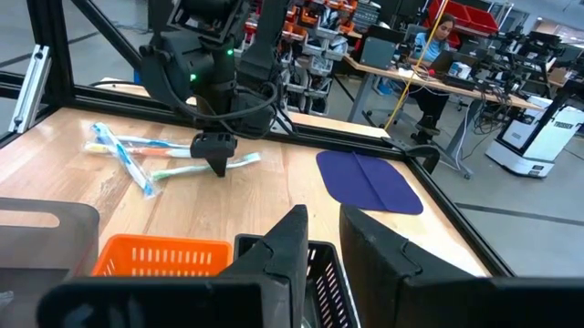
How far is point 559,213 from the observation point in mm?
2594

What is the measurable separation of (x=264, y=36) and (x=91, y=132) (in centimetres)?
33.9

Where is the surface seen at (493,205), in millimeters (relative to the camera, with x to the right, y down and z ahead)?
(1667, 338, 2431)

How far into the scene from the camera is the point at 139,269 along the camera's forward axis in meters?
0.283

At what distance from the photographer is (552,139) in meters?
2.946

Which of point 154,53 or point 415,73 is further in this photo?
point 415,73

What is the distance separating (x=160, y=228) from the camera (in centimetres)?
36.4

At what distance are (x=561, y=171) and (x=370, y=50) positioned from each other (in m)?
3.283

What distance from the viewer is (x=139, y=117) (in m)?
0.567

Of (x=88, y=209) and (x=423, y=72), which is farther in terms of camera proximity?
(x=423, y=72)

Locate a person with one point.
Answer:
(440, 37)

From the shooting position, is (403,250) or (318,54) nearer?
(403,250)

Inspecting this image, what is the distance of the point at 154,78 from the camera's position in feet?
1.033

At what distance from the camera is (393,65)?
231.6cm

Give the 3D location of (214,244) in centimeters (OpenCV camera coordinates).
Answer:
(-7.8, 7.9, 29.2)

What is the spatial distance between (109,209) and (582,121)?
4.002 m

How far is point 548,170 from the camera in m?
3.219

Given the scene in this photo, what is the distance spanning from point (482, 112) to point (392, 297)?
3551mm
